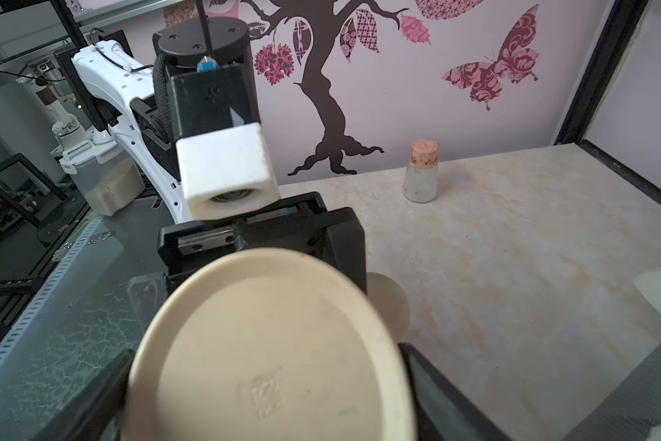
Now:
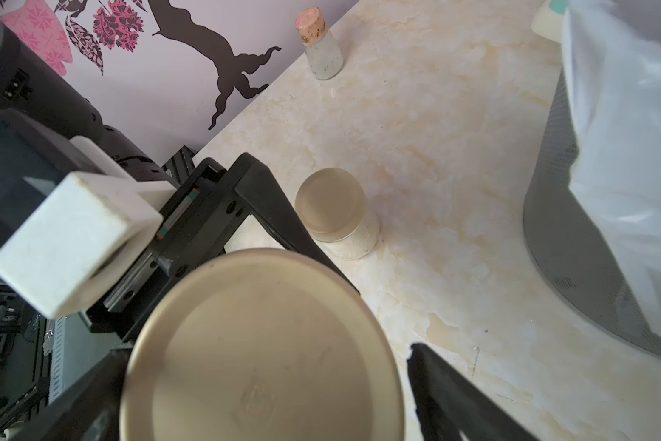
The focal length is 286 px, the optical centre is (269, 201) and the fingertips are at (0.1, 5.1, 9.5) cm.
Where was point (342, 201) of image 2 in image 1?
[392, 311]
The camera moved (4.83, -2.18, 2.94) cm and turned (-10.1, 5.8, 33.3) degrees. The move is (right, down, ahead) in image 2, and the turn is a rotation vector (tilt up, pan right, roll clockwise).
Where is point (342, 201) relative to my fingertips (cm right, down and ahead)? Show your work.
Match in image 1: (392, 311)
Lens distortion: small, but non-square pixels can throw off triangulation
Depth: about 32.6 cm
Right of the camera = (x - centre x) * depth / focal length = (342 - 269) * 32.6 / 286 = 8.3 cm
Down from the camera = (y - centre y) * depth / focal length = (201 - 201) * 32.6 / 286 = 0.0 cm
Offset = (right, down, depth) - fingertips = (8.3, 0.0, 32.6) - (0.1, 5.1, 9.5) = (8.2, -5.1, 23.1) cm
Is that point where the fingertips would close? no
